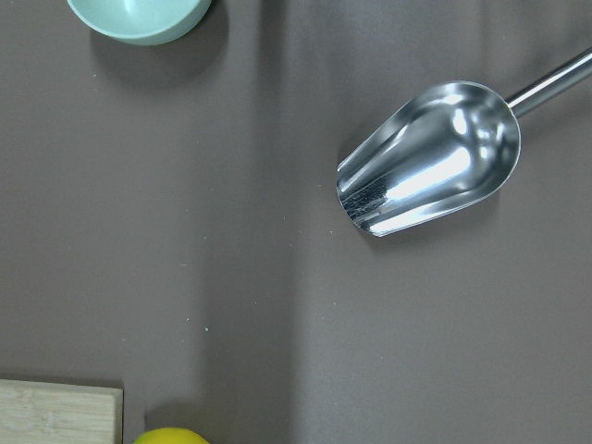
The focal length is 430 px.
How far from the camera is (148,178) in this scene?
1.312ft

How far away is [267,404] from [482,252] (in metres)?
0.231

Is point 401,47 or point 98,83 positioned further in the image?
point 98,83

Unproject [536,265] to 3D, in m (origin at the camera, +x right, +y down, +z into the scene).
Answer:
(0.202, 0.038, 0.362)

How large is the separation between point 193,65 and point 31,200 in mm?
203

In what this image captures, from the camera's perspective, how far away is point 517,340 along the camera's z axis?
36.2 cm

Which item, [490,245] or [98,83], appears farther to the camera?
[98,83]

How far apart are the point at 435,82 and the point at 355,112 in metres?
0.073

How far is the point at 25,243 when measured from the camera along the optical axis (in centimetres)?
41.1

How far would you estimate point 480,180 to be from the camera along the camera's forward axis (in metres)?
0.337

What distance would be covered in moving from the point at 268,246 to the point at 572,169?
26.8 centimetres

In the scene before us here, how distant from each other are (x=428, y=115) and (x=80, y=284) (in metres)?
0.348

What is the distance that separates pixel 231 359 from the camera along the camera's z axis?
1.268ft

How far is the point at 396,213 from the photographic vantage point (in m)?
0.355

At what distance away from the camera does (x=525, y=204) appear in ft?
1.196

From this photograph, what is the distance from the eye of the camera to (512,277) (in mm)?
364

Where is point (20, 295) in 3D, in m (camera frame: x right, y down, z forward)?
(-0.265, 0.072, 0.409)

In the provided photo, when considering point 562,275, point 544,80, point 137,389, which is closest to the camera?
point 544,80

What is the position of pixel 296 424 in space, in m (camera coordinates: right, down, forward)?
(-0.001, 0.180, 0.379)

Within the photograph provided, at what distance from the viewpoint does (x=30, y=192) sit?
0.412 meters

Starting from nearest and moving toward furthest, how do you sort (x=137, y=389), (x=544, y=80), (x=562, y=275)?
(x=544, y=80) → (x=562, y=275) → (x=137, y=389)

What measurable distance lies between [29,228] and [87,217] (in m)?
0.060

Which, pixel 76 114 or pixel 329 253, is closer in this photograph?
pixel 329 253
